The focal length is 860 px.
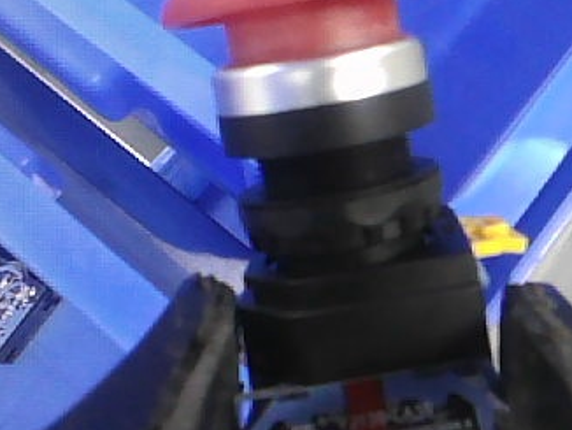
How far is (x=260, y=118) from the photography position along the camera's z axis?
0.11 meters

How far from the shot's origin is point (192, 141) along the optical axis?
25.9 centimetres

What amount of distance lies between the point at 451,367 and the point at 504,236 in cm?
3.1

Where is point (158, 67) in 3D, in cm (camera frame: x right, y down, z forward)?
(-3.5, -4.1, 24.0)

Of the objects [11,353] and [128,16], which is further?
[11,353]

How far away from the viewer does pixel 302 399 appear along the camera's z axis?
0.365 feet

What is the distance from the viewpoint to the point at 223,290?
0.11 meters

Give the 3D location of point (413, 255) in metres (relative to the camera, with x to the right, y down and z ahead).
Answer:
(0.016, 0.005, 0.111)

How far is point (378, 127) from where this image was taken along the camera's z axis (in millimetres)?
110

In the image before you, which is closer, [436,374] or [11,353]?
[436,374]

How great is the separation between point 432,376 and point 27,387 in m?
0.28

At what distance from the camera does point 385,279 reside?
0.355ft

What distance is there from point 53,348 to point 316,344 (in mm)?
275

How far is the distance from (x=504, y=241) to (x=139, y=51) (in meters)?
0.14

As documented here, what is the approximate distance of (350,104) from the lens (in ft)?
0.35

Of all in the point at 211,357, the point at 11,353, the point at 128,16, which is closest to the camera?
the point at 211,357

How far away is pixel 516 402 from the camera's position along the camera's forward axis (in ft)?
0.34

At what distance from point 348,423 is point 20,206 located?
5.84 inches

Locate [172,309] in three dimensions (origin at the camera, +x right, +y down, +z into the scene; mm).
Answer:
(-13, 11, 106)

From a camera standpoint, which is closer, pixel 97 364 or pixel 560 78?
pixel 560 78

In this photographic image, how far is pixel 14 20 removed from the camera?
0.26 meters

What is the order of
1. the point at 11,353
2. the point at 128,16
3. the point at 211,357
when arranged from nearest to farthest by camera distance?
the point at 211,357, the point at 128,16, the point at 11,353
